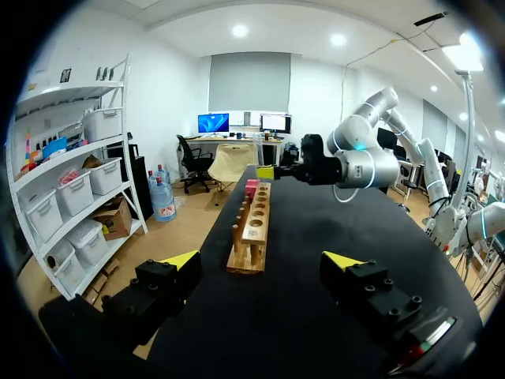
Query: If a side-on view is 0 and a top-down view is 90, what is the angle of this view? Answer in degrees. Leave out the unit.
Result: 22
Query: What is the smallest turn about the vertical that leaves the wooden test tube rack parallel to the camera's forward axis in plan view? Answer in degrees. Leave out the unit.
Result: 9
